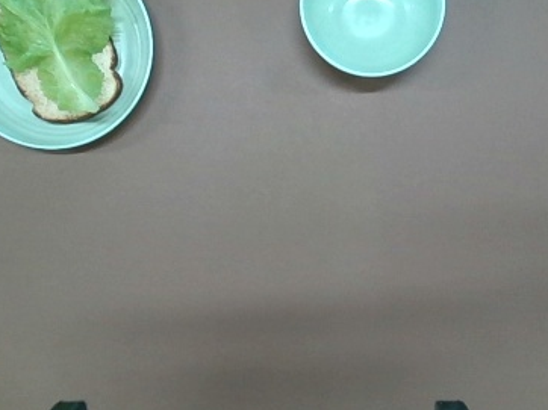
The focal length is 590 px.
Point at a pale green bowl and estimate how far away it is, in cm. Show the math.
Position in the image: (371, 0)
Opposite edges: (300, 4), (444, 4)
Size in pixels = 444 − 300 = 144 px
Real size ≈ 13.5 cm
Depth = focal length × real size / size in pixels = 590 × 13.5 / 144 = 55.3 cm
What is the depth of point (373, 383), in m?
0.608
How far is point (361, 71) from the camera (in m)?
0.552
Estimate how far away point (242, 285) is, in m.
0.604
